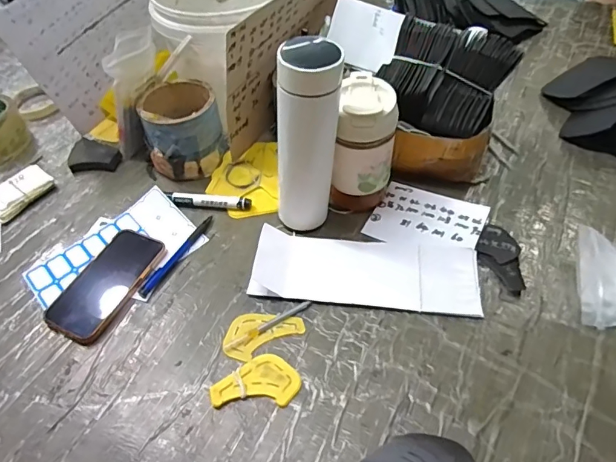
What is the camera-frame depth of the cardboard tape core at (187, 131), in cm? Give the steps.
Edges: (181, 80), (181, 181)
Actual span parallel to the image plane ≈ 14.6 cm
Span in the image = 181 - 80 = 101 px
Focal length ≈ 460 px
Distance = focal length * actual span / span in the image = 460 * 14.6 / 101 = 66.5 cm
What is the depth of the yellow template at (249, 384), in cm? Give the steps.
Edges: (210, 387), (301, 386)
Actual span parallel to the image plane ≈ 8.9 cm
Span in the image = sqrt((301 - 210)^2 + (387 - 386)^2) = 91 px
Distance = focal length * actual span / span in the image = 460 * 8.9 / 91 = 45.0 cm
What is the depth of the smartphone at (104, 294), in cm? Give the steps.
Edges: (147, 236), (63, 335)
Actual span parallel to the image plane ≈ 15.4 cm
Span in the image = sqrt((147 - 63)^2 + (335 - 236)^2) = 130 px
Distance = focal length * actual span / span in the image = 460 * 15.4 / 130 = 54.5 cm
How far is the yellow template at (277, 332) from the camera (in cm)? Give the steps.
Edges: (224, 354), (300, 316)
Actual span parallel to the image plane ≈ 9.2 cm
Span in the image = sqrt((300 - 224)^2 + (354 - 316)^2) = 85 px
Distance = focal length * actual span / span in the image = 460 * 9.2 / 85 = 49.8 cm
